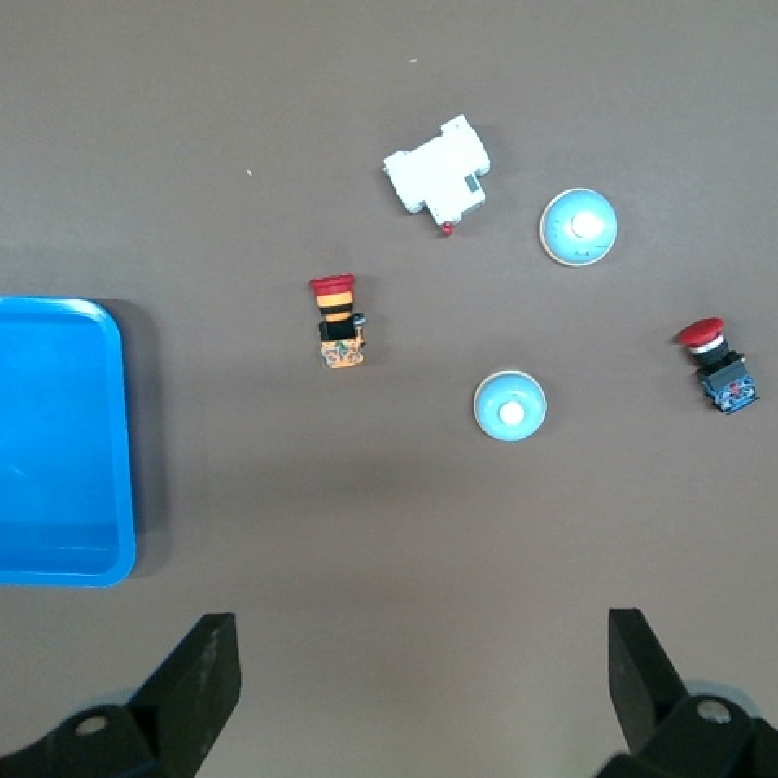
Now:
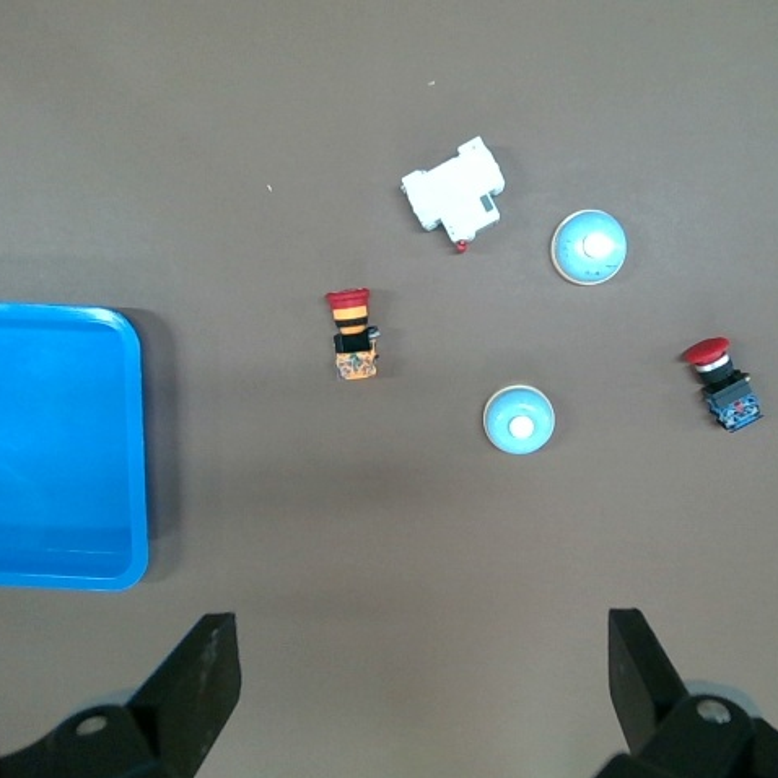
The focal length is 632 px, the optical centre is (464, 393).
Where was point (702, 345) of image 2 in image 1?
[696, 326]
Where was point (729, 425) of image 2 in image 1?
[725, 408]
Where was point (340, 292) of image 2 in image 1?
[324, 278]
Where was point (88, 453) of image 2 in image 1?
[72, 448]
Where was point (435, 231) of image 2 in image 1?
[419, 214]
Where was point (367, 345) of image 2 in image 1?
[352, 333]
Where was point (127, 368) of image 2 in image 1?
[108, 361]
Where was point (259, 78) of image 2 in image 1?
[235, 59]
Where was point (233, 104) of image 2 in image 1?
[209, 87]
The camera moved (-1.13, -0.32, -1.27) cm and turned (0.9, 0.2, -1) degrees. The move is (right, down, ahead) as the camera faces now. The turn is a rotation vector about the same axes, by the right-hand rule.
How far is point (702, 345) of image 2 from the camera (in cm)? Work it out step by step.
Match in image 1: (696, 326)
Lens distortion: small
With the camera's turn undone = (696, 326) rotated by (-0.9, -0.2, 1) degrees = (694, 340)
Shift in x = 694 - 702 = -8 px, too small to triangulate
Depth by eye ≈ 55.2 cm
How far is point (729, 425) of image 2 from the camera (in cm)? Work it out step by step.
Match in image 1: (725, 408)
Lens distortion: small
With the camera's turn undone = (725, 408) rotated by (-0.9, -0.2, 1) degrees = (722, 422)
Shift in x = 722 - 729 = -7 px, too small to triangulate
Depth by eye ≈ 54.9 cm
